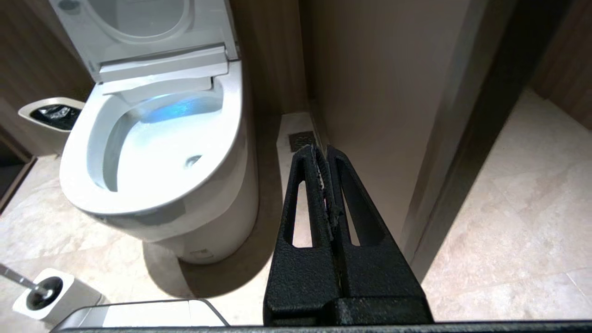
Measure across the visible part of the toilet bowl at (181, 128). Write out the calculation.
True size: about 38.7 cm
Opposite edges: (70, 134), (248, 125)
Apparent size = sqrt((248 - 70)^2 + (134 - 125)^2) = 178 px
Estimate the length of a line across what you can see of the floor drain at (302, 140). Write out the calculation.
True size: about 10.2 cm
Opposite edges: (289, 144), (314, 137)
Apparent size = sqrt((314 - 289)^2 + (144 - 137)^2) = 26 px
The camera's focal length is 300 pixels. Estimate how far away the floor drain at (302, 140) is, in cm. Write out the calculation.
Distance from the camera = focal length * true size / apparent size = 300 * 10.2 / 26 = 117.7 cm
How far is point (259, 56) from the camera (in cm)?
107.3
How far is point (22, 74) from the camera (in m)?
0.997
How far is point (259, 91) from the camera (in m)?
1.188
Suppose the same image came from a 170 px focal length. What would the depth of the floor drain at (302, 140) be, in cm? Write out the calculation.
Distance from the camera = focal length * true size / apparent size = 170 * 10.2 / 26 = 66.7 cm
